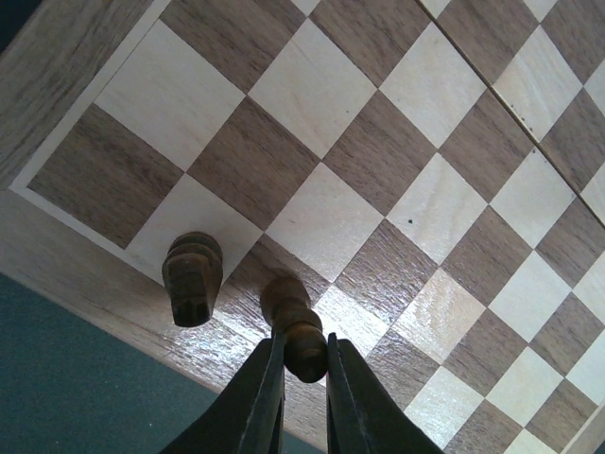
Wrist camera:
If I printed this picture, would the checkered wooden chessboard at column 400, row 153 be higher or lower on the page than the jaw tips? Higher.
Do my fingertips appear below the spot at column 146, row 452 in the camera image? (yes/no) No.
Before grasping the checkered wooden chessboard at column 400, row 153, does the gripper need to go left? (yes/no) No.
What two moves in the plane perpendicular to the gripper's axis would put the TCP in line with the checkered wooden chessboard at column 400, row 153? Right 1.2in and up 1.6in.
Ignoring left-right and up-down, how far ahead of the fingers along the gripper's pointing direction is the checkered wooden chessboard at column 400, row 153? 2.1in.
